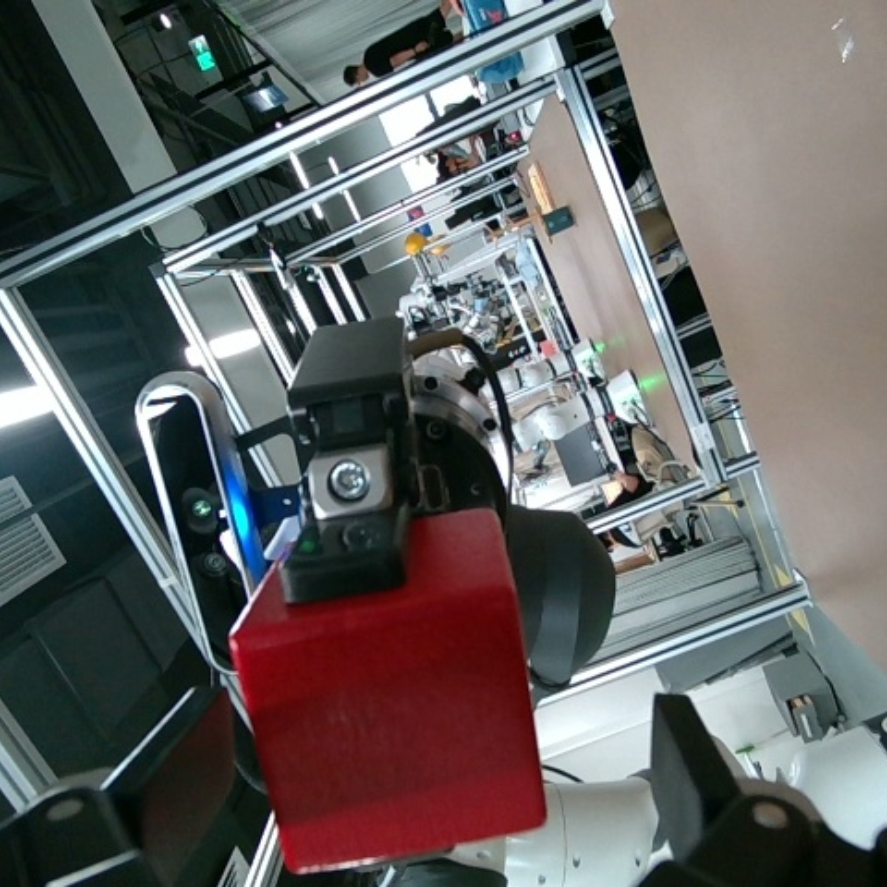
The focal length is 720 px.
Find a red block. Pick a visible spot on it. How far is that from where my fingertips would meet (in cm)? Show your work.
Where the fingertips would meet: pixel (447, 706), depth ~ 16.4 cm
Red block: pixel (388, 697), depth ~ 13.6 cm
Ahead = object depth - fingertip depth = 13.6 - 16.4 = -2.8 cm
Right of the fingertips ~ -0.9 cm
Down from the fingertips ~ -1.2 cm
Straight-line distance = sqrt(ahead**2 + right**2 + down**2) = sqrt((-2.8)**2 + (-0.9)**2 + (-1.2)**2) = 3.2 cm
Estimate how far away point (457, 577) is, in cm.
14.1
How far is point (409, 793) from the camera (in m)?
0.141
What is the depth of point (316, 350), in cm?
19.1
